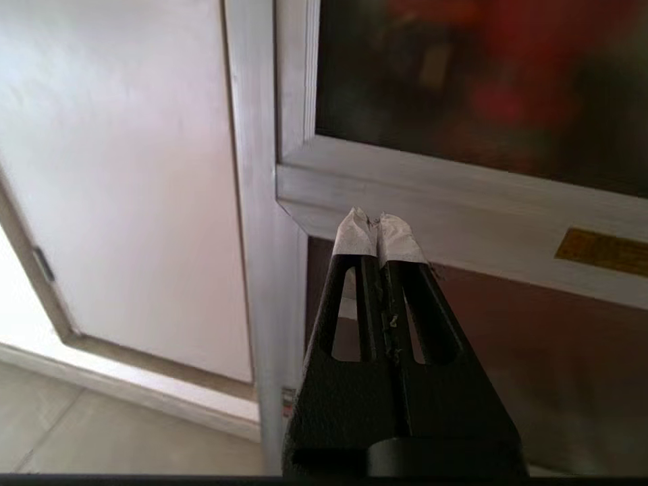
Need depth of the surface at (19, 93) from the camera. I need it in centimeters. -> 72.8 cm
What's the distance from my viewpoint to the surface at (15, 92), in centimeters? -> 72.9 cm
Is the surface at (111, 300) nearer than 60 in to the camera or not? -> yes
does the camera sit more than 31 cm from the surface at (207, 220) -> yes
